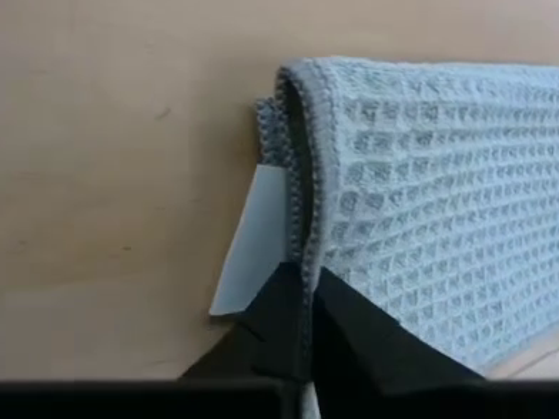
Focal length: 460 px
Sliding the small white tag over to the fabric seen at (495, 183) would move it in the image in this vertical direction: up.
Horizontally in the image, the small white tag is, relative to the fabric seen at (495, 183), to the left.
